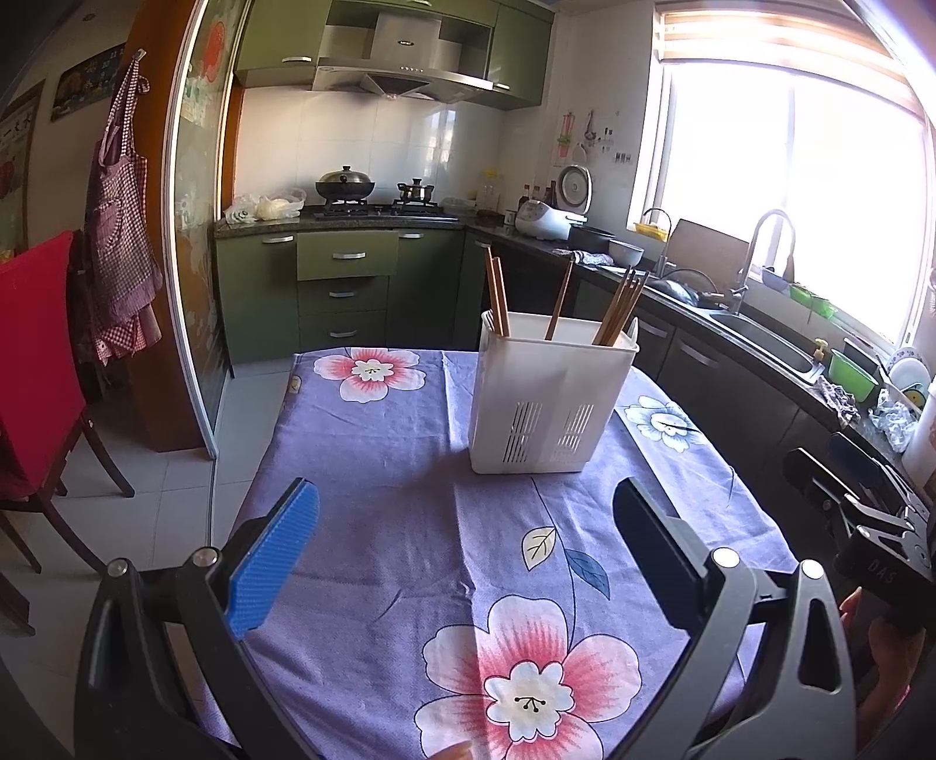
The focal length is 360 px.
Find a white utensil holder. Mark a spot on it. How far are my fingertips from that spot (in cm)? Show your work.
Where the fingertips would meet: at (464, 476), depth ≈ 13.1 cm
White utensil holder: at (544, 399), depth ≈ 32.0 cm
Ahead = object depth − fingertip depth = 32.0 − 13.1 = 18.9 cm
Right of the fingertips ≈ 7.2 cm
Down from the fingertips ≈ -2.0 cm
Straight-line distance = √(ahead² + right² + down²) = √(18.9² + 7.2² + (-2.0)²) = 20.3 cm
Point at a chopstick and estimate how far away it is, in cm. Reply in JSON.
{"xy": [557, 310], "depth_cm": 33.8}
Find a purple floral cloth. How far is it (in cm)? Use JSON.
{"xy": [450, 605], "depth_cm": 23.7}
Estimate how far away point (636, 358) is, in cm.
97.9
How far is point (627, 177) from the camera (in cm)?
144.1
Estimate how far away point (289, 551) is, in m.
0.087
